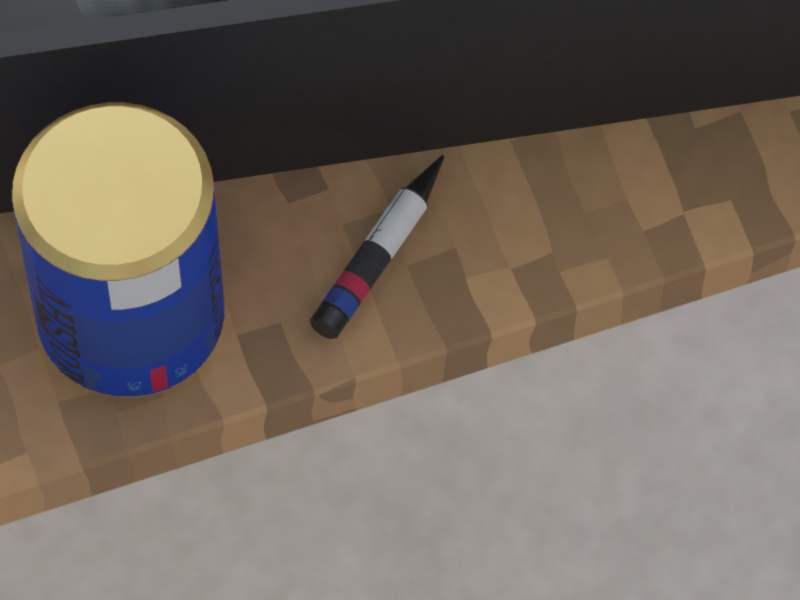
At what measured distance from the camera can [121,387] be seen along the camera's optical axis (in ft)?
4.557

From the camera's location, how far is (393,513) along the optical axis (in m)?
2.399

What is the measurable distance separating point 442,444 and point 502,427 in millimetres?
43

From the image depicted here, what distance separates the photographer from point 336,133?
1.426 m

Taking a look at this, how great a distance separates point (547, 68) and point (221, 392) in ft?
0.590

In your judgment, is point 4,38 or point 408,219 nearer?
point 4,38

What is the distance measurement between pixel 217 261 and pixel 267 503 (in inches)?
41.35

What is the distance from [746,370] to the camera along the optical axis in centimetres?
244.7

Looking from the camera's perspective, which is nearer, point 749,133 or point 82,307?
point 82,307

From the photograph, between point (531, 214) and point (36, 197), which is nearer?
point (36, 197)

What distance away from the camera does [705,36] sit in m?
1.407

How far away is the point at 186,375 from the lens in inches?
55.04

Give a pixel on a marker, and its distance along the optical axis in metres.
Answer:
(374, 254), 1.416 metres

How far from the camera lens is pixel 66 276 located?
4.304ft

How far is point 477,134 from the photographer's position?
4.745ft

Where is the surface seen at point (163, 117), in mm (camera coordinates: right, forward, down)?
(-88, 1333, -68)

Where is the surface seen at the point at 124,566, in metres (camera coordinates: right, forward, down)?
(-0.183, 2.381, 0.177)

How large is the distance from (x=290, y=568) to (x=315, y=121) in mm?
999
